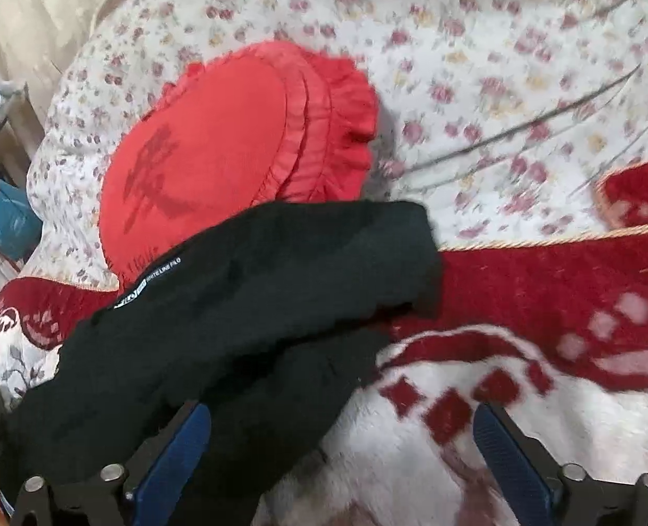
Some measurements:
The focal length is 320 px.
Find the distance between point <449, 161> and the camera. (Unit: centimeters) Looks like 33.6 cm.
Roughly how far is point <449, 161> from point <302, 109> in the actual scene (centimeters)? It comes to 17.2 cm.
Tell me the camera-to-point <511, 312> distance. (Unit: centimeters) 18.0 cm from the camera.
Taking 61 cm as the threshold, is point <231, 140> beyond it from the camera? Nope
